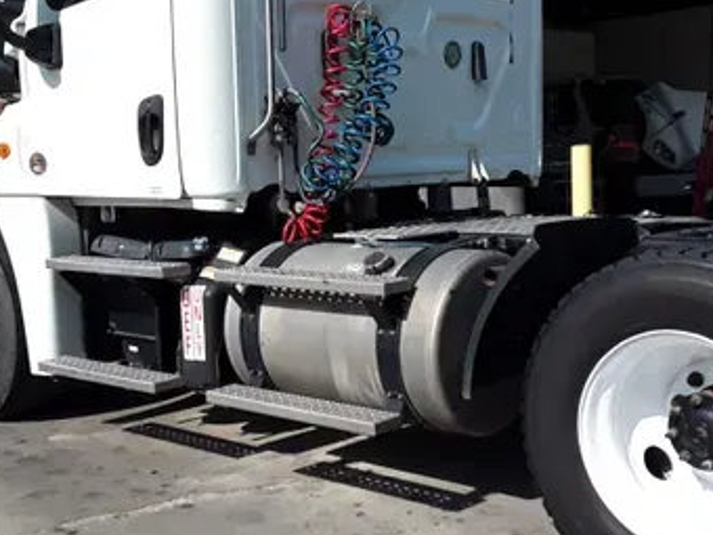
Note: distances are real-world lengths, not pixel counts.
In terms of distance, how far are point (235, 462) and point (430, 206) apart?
5.37ft

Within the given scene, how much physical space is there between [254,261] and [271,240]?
42 cm

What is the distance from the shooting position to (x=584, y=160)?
8.26 metres

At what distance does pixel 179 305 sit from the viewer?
5668 mm

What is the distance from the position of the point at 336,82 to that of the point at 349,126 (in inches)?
8.0

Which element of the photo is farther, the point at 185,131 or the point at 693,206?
the point at 693,206

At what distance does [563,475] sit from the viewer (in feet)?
12.8

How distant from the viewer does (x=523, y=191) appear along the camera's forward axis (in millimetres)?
6670

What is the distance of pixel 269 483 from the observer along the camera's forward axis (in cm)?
533

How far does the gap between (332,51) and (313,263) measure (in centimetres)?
97

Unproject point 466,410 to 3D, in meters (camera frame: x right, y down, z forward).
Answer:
(0.41, 0.53, 4.43)

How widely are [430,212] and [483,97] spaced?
0.64 meters

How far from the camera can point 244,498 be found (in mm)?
5130

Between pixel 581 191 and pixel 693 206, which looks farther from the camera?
pixel 693 206

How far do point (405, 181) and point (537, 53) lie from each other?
117cm

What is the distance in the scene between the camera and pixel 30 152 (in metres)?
6.03

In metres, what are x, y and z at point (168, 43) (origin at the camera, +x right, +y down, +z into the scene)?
(-0.80, -0.96, 5.09)

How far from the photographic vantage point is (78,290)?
6114mm

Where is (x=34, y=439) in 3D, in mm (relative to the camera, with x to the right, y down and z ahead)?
(-1689, 902, 6293)

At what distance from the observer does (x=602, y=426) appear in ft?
12.7

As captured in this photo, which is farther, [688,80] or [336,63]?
[688,80]

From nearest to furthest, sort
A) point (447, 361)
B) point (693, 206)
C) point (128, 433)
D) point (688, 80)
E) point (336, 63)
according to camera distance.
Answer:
point (447, 361)
point (336, 63)
point (128, 433)
point (693, 206)
point (688, 80)

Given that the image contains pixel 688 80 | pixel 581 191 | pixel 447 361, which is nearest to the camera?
pixel 447 361
